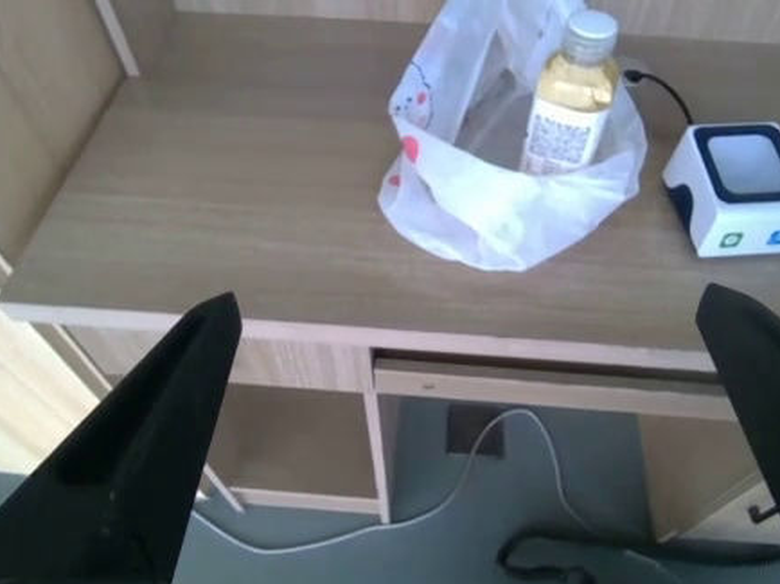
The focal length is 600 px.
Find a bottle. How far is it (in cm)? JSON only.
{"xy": [577, 88], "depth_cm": 45.2}
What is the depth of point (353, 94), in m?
0.666
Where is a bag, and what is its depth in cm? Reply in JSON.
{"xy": [489, 216], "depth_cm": 47.4}
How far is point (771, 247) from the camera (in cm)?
52.9
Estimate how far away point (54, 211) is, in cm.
55.8
